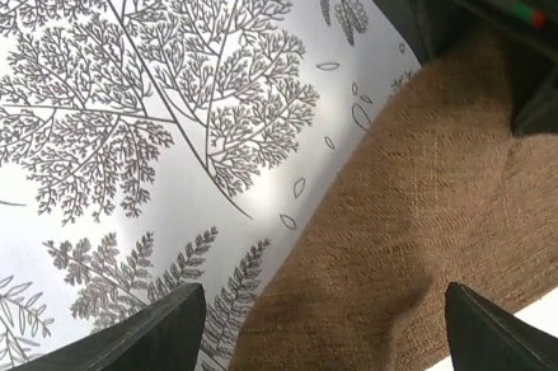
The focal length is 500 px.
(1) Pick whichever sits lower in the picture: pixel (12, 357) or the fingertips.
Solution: pixel (12, 357)
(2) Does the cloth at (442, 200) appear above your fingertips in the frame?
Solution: yes
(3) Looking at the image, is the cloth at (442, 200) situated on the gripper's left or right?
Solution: right
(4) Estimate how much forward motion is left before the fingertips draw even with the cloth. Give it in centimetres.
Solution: 2.1 centimeters
